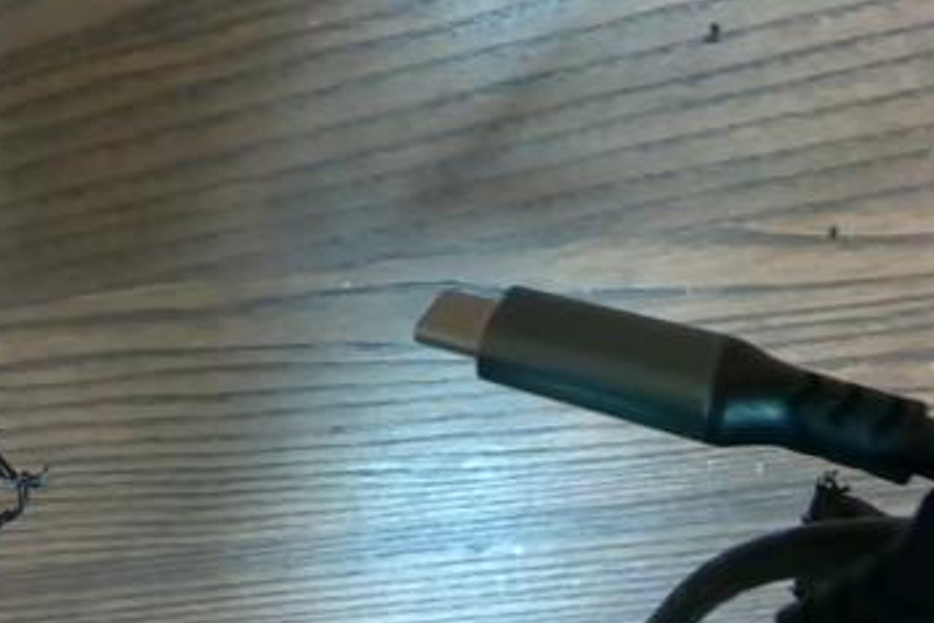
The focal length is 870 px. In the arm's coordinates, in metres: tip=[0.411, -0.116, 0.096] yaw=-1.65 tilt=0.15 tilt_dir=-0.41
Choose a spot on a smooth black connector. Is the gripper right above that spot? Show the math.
Smooth black connector: pixel (663, 374)
Spot straight below the gripper: (366, 231)
Error right in the image ≈ 0.037 m
Error up in the image ≈ 0.010 m (measured parallel to the ground, though from here the point appears below the landing spot)
Image right, in the arm's axes = (cos(yaw), sin(yaw)) = (cos(-1.65), sin(-1.65)) = (-0.079, -0.997)
Image up, in the arm's axes = (-sin(yaw), cos(yaw)) = (0.997, -0.079)
Move = error right × image right + error up × image up = 0.037 × (-0.079, -0.997) + 0.010 × (0.997, -0.079) = (0.007, -0.038) m
New position = tip + move = (0.411, -0.116) + (0.007, -0.038) = (0.418, -0.154) m
Distance to move = √(0.007² + (-0.038)²) = 0.039 m
Lined up (within 0.02 m)? 0.039 ≥ 0.02, so no
